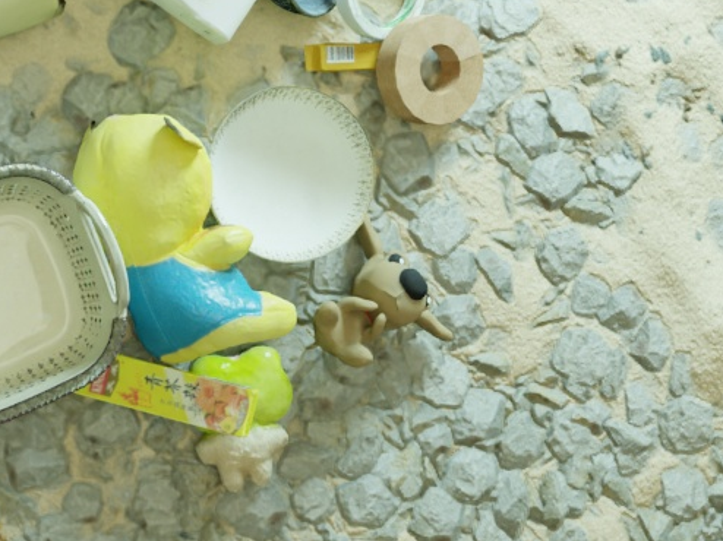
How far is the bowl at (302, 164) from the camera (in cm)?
112.1
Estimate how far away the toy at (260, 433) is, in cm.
111.7
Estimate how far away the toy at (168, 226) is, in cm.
106.5
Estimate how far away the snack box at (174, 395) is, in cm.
108.8
